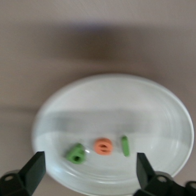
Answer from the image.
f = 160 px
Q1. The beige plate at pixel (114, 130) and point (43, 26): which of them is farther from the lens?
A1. The beige plate at pixel (114, 130).

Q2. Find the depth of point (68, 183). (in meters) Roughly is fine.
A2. Approx. 0.24 metres.

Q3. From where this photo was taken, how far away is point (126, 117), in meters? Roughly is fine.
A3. Approx. 0.20 metres.

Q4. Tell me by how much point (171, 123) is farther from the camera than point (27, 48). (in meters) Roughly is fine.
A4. Approx. 0.03 metres.

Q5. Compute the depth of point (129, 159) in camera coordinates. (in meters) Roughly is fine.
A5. Approx. 0.23 metres.

